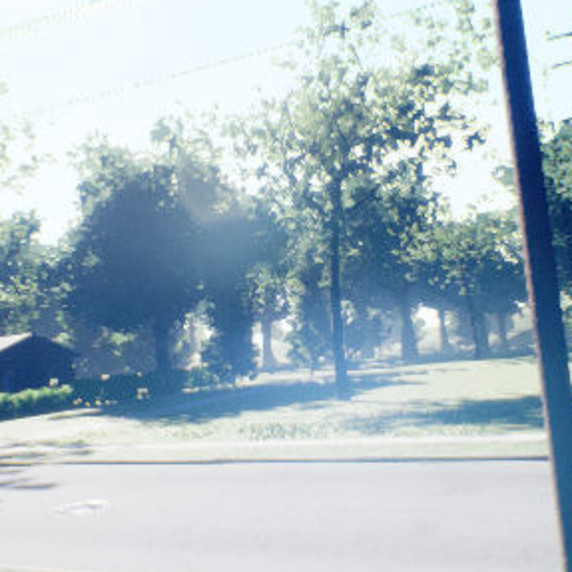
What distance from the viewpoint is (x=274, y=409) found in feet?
113

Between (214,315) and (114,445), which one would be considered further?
(214,315)

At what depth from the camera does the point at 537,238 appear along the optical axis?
15.5 feet

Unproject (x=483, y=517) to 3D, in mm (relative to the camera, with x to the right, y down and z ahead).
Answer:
(3258, 3843, 10513)

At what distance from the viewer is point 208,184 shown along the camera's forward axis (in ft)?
198

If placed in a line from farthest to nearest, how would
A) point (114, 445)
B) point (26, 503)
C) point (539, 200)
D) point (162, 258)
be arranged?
point (162, 258) > point (114, 445) > point (26, 503) > point (539, 200)

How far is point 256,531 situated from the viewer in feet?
35.9

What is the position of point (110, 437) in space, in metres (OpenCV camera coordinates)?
(-7.76, 6.73, 28.00)

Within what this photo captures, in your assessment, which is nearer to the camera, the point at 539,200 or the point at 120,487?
the point at 539,200

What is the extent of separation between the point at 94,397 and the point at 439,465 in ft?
144

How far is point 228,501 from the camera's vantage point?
1342 centimetres

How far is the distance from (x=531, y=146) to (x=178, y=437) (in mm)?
22943

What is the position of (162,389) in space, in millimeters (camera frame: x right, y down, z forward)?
(-12013, 10139, 61566)

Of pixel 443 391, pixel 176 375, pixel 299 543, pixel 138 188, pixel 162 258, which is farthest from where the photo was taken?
pixel 176 375

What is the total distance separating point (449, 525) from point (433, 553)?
1360mm

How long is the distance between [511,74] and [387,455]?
1320cm

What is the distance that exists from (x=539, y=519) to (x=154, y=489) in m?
9.07

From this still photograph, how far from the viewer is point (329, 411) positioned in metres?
30.5

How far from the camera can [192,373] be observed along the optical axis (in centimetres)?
6656

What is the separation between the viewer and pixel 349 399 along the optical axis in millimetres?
35954

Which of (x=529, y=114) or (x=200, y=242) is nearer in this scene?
(x=529, y=114)

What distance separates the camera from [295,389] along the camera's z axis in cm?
5032

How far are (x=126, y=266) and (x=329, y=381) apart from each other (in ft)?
68.5
